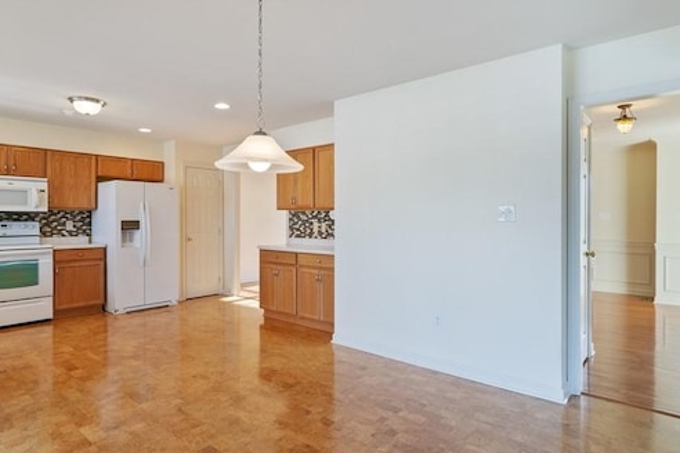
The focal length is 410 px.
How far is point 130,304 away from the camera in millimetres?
5318

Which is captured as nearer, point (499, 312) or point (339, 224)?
point (499, 312)

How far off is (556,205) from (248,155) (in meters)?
2.13

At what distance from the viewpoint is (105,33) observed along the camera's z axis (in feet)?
8.57

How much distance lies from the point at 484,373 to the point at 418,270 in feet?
3.14

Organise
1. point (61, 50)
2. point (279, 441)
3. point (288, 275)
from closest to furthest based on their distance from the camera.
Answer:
point (279, 441) → point (61, 50) → point (288, 275)

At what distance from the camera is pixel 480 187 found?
3331 mm

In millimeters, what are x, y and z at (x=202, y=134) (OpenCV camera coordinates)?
(-1977, -1315, 5804)

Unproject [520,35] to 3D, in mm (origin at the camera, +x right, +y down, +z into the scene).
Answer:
(1169, -1251, 2814)

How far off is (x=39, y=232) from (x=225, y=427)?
424cm

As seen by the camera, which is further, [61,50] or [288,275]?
[288,275]

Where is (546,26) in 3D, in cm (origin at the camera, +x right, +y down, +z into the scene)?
(129, -125, 271)

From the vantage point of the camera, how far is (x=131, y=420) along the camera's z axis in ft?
8.13

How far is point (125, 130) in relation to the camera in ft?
18.0

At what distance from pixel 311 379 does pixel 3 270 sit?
3756mm

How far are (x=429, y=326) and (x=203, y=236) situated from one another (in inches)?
165

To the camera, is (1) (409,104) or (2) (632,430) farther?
(1) (409,104)

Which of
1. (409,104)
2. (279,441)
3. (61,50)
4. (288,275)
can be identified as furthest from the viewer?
(288,275)

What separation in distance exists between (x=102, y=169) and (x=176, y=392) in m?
3.89

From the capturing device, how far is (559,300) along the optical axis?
2.99 meters

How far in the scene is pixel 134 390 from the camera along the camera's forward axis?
2920 millimetres

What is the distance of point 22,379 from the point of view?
3.04 m

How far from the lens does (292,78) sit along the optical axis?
354 centimetres
